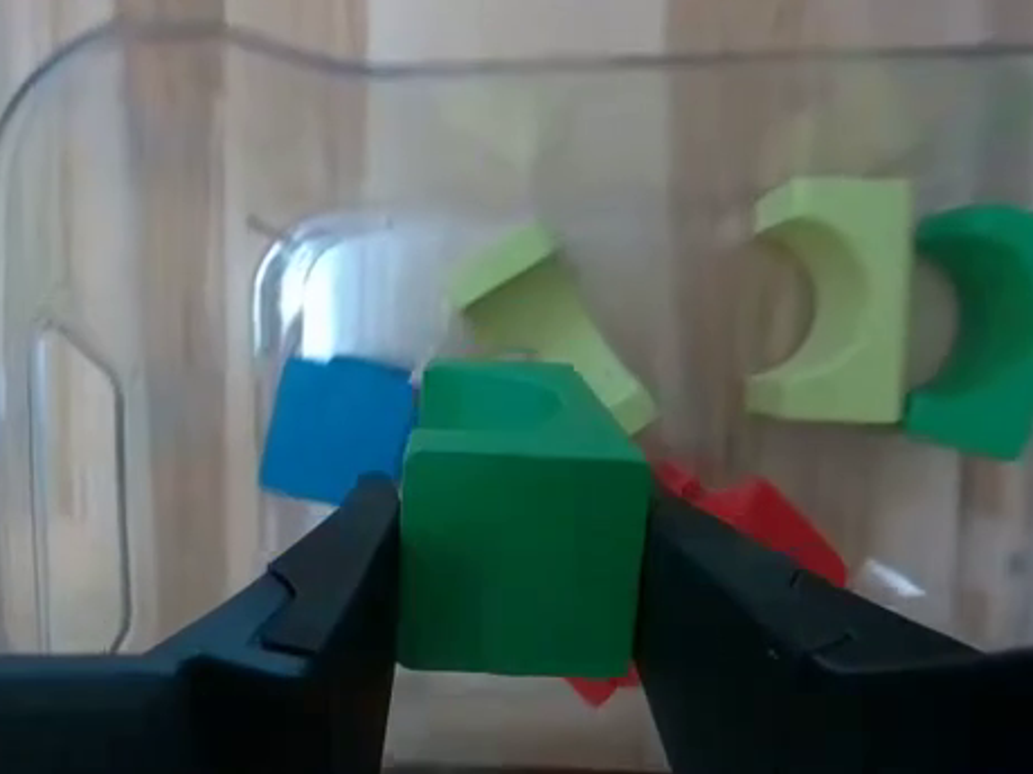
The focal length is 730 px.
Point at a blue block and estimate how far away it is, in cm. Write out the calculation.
Location: (343, 421)
Endpoints: (324, 499), (356, 359)
Size in pixels = √((356 − 324)² + (499 − 359)²) = 144 px
Physical size ≈ 4.0 cm
Distance = focal length × physical size / size in pixels = 730 × 4.0 / 144 = 20.3 cm
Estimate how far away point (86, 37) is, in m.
0.221
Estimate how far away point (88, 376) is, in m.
0.226
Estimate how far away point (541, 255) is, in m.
0.195
